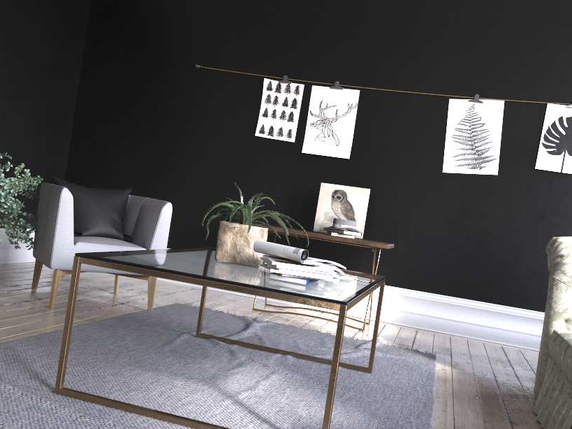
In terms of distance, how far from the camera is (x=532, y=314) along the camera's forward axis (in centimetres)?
528

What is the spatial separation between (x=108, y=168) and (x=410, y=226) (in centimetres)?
310

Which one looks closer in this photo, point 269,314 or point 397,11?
point 269,314

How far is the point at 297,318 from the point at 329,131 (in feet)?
5.95

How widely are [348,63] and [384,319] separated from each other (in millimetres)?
2373

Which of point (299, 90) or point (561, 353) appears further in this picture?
point (299, 90)

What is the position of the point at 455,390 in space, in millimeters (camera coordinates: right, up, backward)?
(949, -983, -3473)

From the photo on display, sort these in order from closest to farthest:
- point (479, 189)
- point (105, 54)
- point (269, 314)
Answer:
point (269, 314), point (479, 189), point (105, 54)

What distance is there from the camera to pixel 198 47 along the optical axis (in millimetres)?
6150

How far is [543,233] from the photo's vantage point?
5.30 metres

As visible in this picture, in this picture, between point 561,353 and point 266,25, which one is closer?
point 561,353

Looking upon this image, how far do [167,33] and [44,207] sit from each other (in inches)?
104

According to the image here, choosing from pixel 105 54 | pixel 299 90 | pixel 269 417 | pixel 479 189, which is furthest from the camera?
pixel 105 54

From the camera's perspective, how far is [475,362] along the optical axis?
172 inches

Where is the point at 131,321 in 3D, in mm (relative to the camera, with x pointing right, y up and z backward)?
(-992, -689, -3972)

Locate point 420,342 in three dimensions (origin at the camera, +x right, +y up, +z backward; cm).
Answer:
(104, -99, -483)

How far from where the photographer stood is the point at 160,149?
6.22 meters

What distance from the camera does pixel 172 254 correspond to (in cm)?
296

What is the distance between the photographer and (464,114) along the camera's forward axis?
5.49m

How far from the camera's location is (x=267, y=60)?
5.96 meters

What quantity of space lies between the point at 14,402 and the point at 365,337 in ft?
9.49

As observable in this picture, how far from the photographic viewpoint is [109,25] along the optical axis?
641cm

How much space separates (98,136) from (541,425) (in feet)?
16.4
